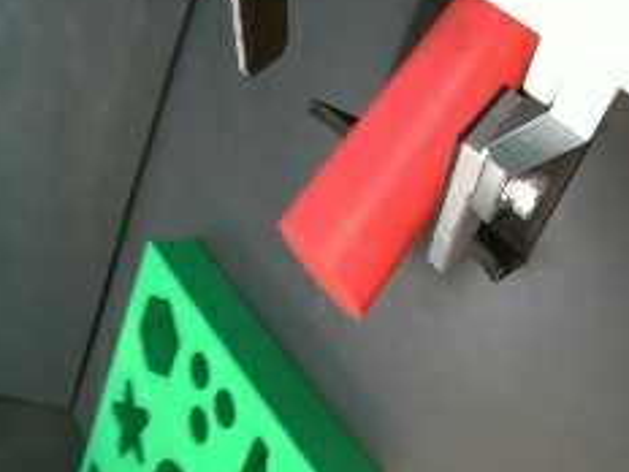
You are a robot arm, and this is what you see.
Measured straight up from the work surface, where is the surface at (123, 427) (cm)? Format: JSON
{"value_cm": 4.7}
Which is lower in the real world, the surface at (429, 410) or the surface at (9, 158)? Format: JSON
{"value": "surface at (429, 410)"}
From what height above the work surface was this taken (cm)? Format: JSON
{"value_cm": 27.1}
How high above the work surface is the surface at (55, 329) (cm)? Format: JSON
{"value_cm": 3.3}
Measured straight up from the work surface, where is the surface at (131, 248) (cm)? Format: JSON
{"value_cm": 0.0}
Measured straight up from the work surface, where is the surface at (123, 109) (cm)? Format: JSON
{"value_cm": 2.9}
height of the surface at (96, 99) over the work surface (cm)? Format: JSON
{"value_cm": 4.8}
